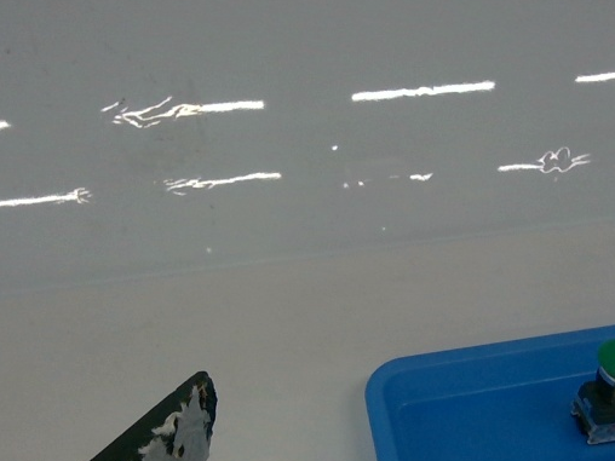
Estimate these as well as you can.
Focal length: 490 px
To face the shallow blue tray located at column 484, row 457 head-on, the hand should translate 6.7 cm right and 21.0 cm down.
